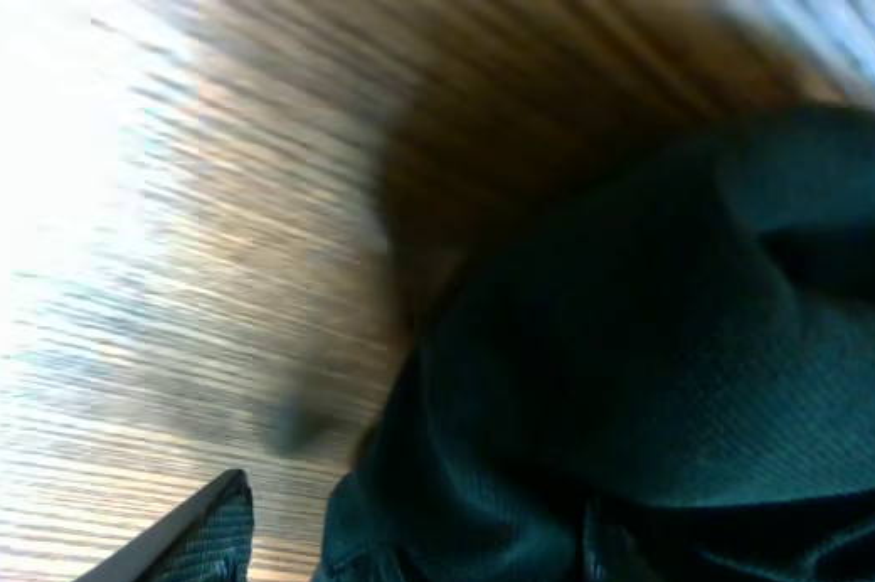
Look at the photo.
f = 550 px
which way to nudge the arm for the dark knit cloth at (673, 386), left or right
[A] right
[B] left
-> A
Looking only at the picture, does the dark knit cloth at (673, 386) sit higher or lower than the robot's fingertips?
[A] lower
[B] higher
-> B
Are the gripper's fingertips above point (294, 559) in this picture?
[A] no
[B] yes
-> B
